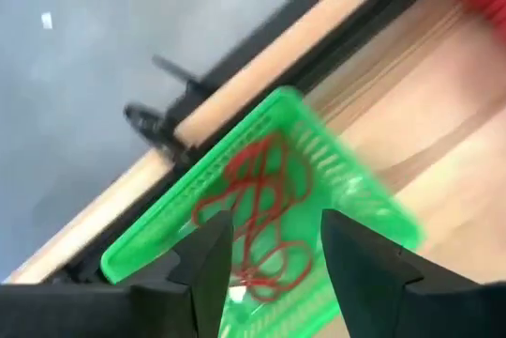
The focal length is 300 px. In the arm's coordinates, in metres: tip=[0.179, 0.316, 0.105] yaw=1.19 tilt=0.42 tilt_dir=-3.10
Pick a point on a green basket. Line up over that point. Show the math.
Green basket: at (293, 323)
Spot straight below the gripper: (295, 202)
Gap right in the picture ≈ 0.000 m
Gap up in the picture ≈ -0.071 m
Picture right, in the arm's axes = (cos(yaw), sin(yaw)) = (cos(1.19), sin(1.19)) = (0.372, 0.928)
Picture up, in the arm's axes = (-sin(yaw), cos(yaw)) = (-0.928, 0.372)
Move = gap right × picture right + gap up × picture up = 0.000 × (0.372, 0.928) + (-0.071) × (-0.928, 0.372) = (0.066, -0.026) m
Target = tip + move = (0.179, 0.316) + (0.066, -0.026) = (0.245, 0.290) m
Distance to move = √(0.066² + (-0.026)²) = 0.071 m
Lined up to begin with (within 0.02 m)? 0.071 ≥ 0.02, so no
